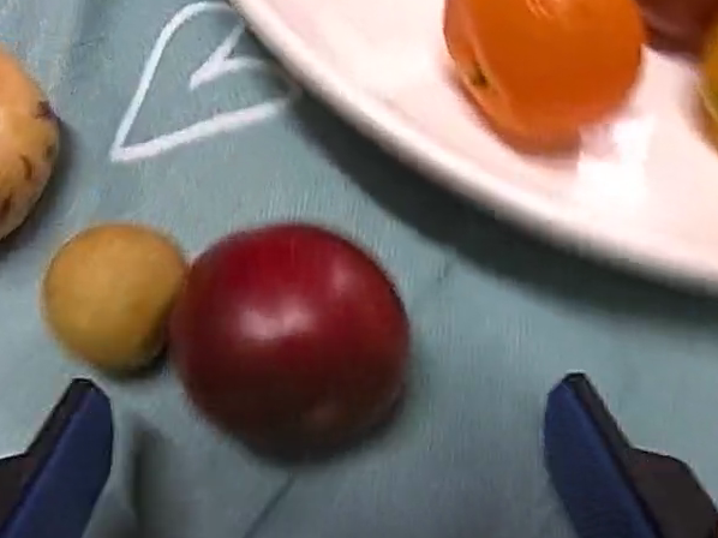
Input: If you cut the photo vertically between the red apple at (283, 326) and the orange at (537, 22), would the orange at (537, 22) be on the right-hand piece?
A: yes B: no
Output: A
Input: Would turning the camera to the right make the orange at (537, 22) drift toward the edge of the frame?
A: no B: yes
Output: A
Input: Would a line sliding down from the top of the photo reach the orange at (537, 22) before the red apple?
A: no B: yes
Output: B
